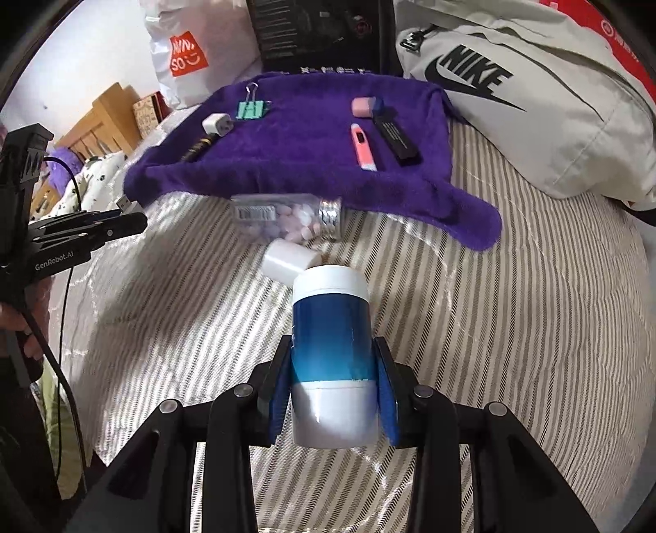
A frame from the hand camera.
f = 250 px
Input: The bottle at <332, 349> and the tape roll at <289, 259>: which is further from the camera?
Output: The tape roll
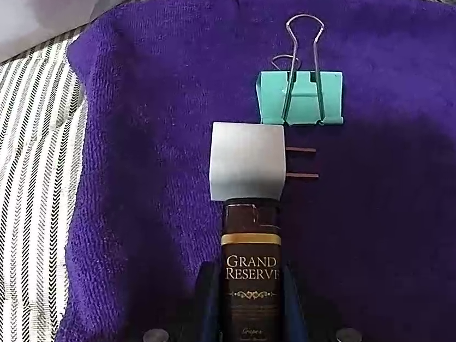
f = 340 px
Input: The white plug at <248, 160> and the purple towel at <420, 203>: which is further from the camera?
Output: The purple towel
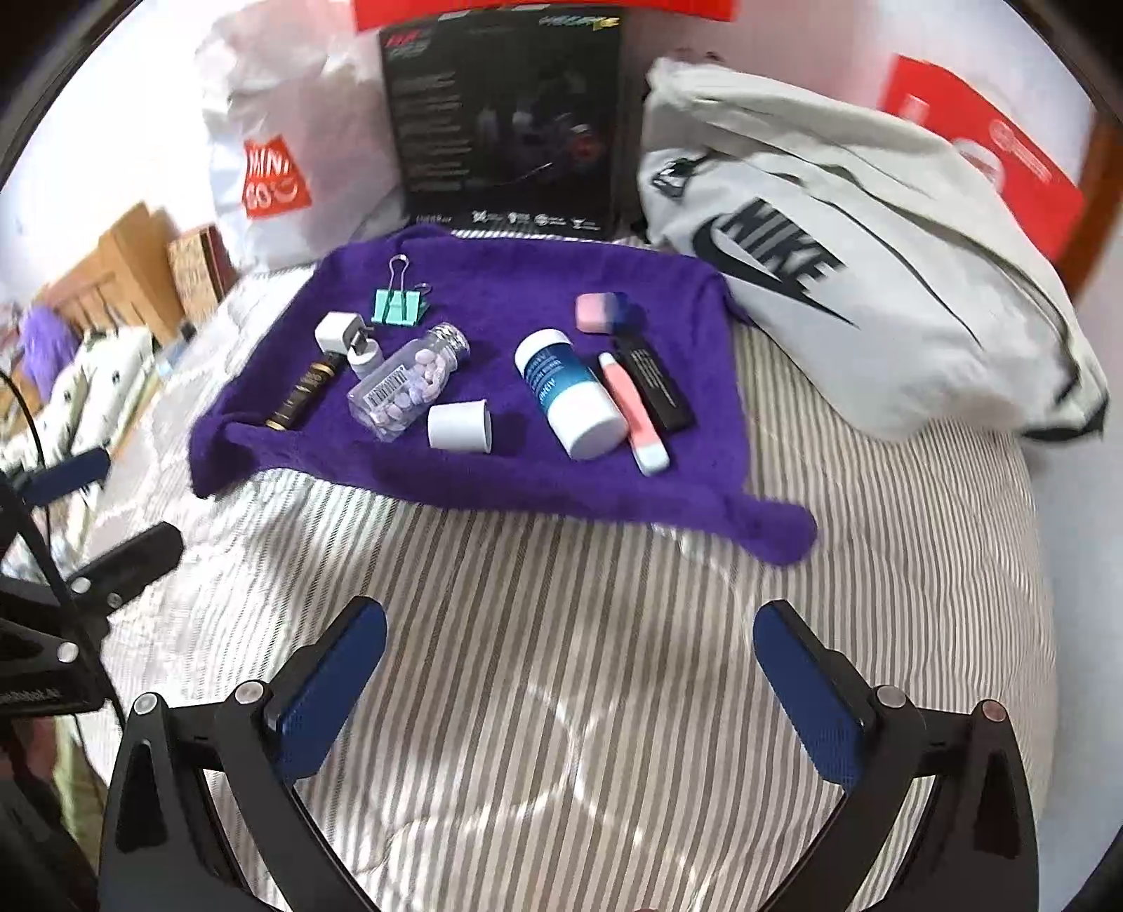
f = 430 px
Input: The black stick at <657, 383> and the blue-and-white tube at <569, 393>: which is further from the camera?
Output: The black stick
